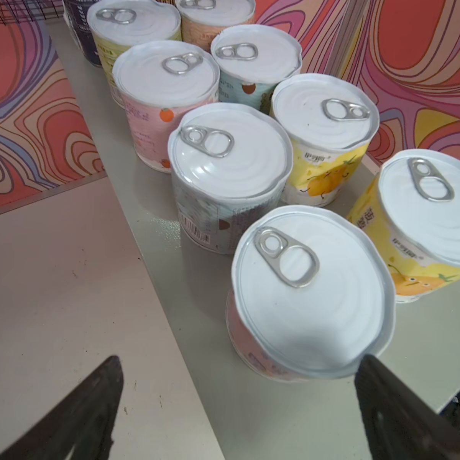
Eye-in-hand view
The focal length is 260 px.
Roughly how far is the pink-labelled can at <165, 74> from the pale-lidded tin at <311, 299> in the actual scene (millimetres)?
about 174 millimetres
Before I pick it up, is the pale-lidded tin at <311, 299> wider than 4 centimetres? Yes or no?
yes
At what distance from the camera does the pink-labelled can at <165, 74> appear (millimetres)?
about 186 millimetres
